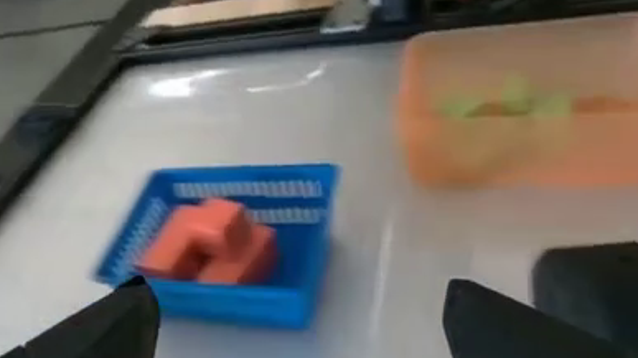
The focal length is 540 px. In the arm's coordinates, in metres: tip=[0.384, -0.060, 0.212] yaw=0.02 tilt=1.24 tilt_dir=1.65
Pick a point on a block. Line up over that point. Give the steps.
Block: at (244, 269)
Spot straight below the gripper: below the picture
Offset right in the picture ≈ -0.051 m
Offset up in the picture ≈ 0.182 m
Picture right, in the arm's axes = (cos(yaw), sin(yaw)) = (cos(0.02), sin(0.02)) = (1.000, 0.020)
Picture up, in the arm's axes = (-sin(yaw), cos(yaw)) = (-0.020, 1.000)
Move = offset right · picture right + offset up · picture up = -0.051 · (1.000, 0.020) + 0.182 · (-0.020, 1.000) = (-0.055, 0.181) m
New position = tip + move = (0.384, -0.060) + (-0.055, 0.181) = (0.329, 0.121) m
Distance to move = √((-0.055)² + 0.181²) = 0.189 m
Lined up before moving (within 0.02 m)? 0.189 ≥ 0.02, so no
